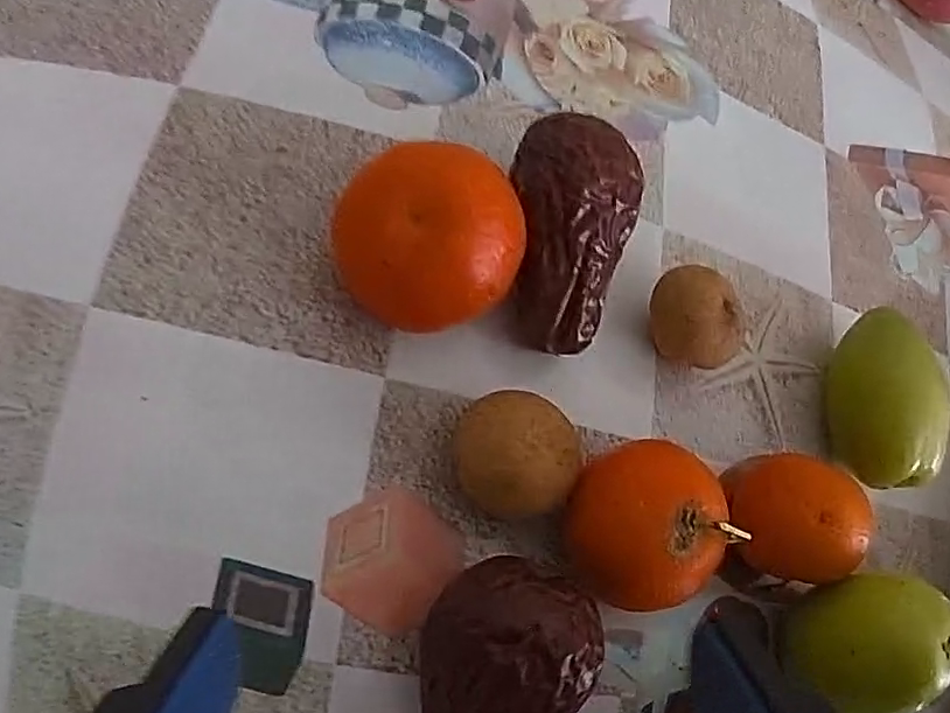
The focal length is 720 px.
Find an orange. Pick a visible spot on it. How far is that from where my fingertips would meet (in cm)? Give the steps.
Where the fingertips would meet: at (458, 608), depth ≈ 13.1 cm
Orange: at (432, 219), depth ≈ 13.2 cm
Forward = object depth - fingertip depth = 13.2 - 13.1 = 0.1 cm
Right of the fingertips ≈ -0.5 cm
Down from the fingertips ≈ -7.3 cm
Distance = sqrt(forward^2 + right^2 + down^2) = sqrt(0.1^2 + (-0.5)^2 + (-7.3)^2) = 7.3 cm
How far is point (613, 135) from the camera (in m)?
0.15
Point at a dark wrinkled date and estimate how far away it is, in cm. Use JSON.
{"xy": [509, 657], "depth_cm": 12.2}
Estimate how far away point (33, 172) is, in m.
0.14
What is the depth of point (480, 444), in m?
0.14
